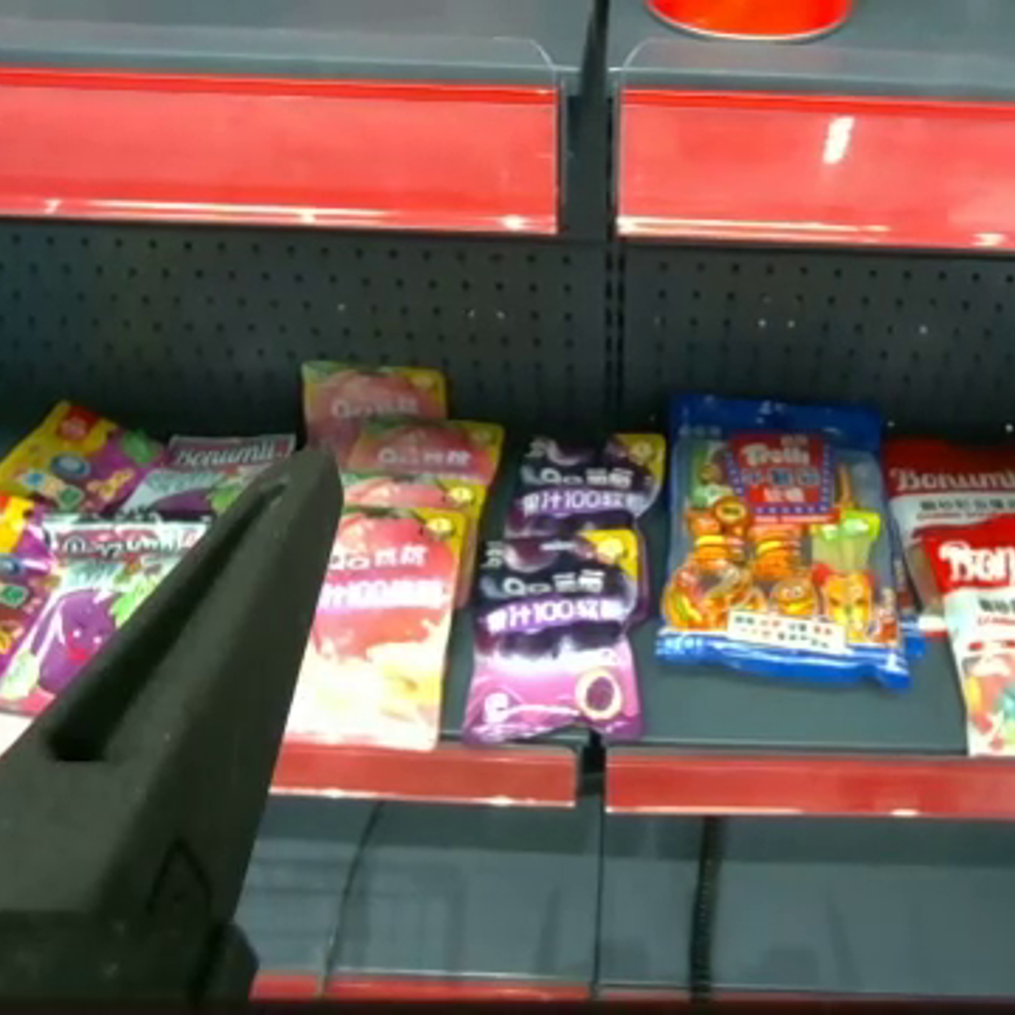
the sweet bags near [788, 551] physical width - 5.9 inches
